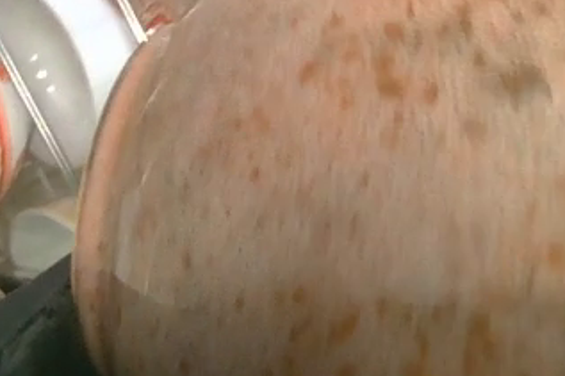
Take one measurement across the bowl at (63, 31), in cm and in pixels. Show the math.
Physical span ≈ 5.8 cm
Edges: (22, 77), (124, 19)
Apparent span = √((124 − 22)² + (77 − 19)²) = 117 px
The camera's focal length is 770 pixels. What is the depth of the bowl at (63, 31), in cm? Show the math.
Depth = focal length × physical span ÷ apparent span = 770 × 5.8 ÷ 117 = 38.2 cm
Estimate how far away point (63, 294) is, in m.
0.11
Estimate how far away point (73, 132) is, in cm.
38.9
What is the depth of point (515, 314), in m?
0.07
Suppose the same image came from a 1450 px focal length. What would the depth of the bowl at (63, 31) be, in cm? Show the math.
Depth = focal length × physical span ÷ apparent span = 1450 × 5.8 ÷ 117 = 71.9 cm
